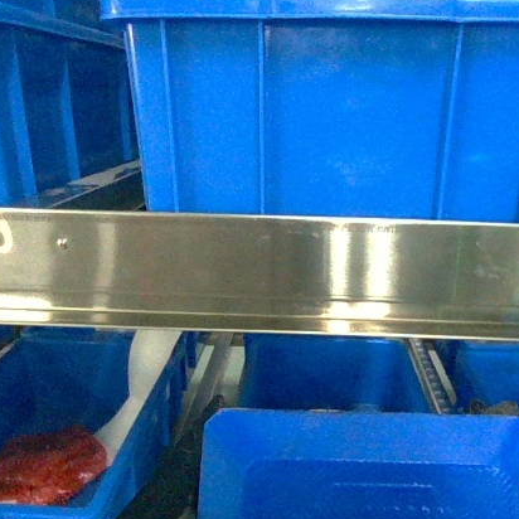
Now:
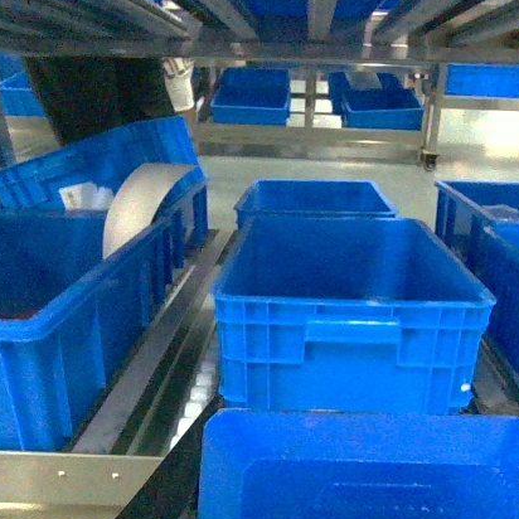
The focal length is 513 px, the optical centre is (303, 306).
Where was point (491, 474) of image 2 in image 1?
on the gripper
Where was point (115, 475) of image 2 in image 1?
out of view
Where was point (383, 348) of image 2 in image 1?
hidden
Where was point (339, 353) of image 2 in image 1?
hidden
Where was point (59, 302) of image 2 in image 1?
[108, 482]
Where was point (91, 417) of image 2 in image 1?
out of view
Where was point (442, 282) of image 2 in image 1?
hidden
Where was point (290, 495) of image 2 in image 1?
moved
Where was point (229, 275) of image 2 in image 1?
hidden
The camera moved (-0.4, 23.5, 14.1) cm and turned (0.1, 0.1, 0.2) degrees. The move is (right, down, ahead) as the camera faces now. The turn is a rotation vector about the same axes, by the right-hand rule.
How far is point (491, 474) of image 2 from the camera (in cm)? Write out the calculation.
In image 1: it moves with the camera, so can't triangulate
Depth by eye ~ 6.4 cm
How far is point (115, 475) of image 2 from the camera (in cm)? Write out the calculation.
In image 1: out of view, so can't triangulate
Depth by eye ~ 53.4 cm
